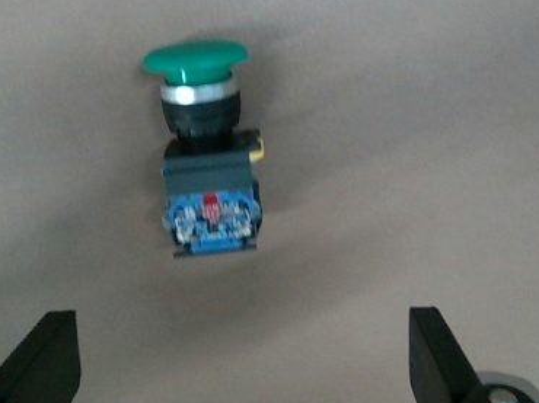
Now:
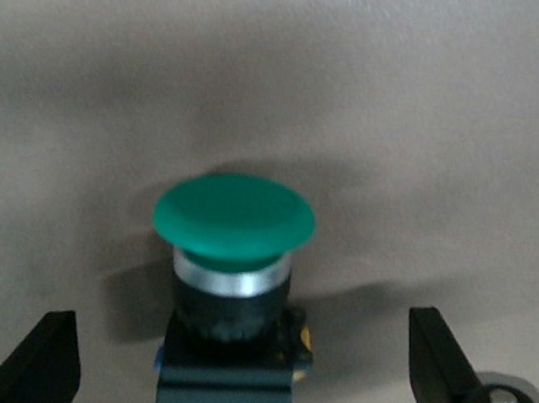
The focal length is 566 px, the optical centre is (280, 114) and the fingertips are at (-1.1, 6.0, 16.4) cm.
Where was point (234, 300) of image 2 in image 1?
[202, 105]
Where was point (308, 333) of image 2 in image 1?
[262, 140]
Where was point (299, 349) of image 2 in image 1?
[254, 143]
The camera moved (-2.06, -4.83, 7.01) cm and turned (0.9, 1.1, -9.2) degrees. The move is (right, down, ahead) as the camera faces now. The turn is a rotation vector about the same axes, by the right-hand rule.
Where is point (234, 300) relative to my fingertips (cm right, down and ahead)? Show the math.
Match in image 1: (202, 105)
Lens distortion: small
Corrected for the turn = (202, 105) rotated by (-0.9, -1.1, 9.2) degrees = (193, 101)
Parallax in y = 101 - 300 = -199 px
Pixels from centre = 101 - 114 = -13 px
Depth = (focal length × move down - pixels from centre × move ahead) / parallax = (566 × (-4.83) - (-13) × 7.01) / (-199) = (-2733.78 - (-91.13)) / (-199) = -2642.65 / (-199) = 13.3 cm
Right of the camera = (x - centre x) × depth / focal length = (234 - 280) × 13.3 / 566 = -1.1 cm
Down from the camera = (y - centre y) × depth / focal length = (300 - 114) × 13.3 / 566 = 4.4 cm
Offset = (right, down, depth) - fingertips = (-1.1, 4.4, 13.3) - (-1.1, 6.0, 16.4) = (0.0, -1.6, -3.1) cm
Would closing now pinch that exact spot? no
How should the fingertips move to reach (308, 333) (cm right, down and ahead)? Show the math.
Match in image 1: (262, 140)
Lens distortion: small
Corrected for the turn = (262, 140) rotated by (-0.9, -1.1, 9.2) degrees = (246, 145)
Parallax in y = 145 - 333 = -188 px
Pixels from centre = 145 - 114 = 31 px
Depth = (focal length × move down - pixels from centre × move ahead) / parallax = (566 × (-4.83) - 31 × 7.01) / (-188) = (-2733.78 - 217.31) / (-188) = -2951.09 / (-188) = 15.7 cm
Right of the camera = (x - centre x) × depth / focal length = (308 - 280) × 15.7 / 566 = 0.8 cm
Down from the camera = (y - centre y) × depth / focal length = (333 - 114) × 15.7 / 566 = 6.1 cm
Offset = (right, down, depth) - fingertips = (0.8, 6.1, 15.7) - (-1.1, 6.0, 16.4) = (1.9, 0.1, -0.7) cm
Would closing now pinch that exact spot? yes
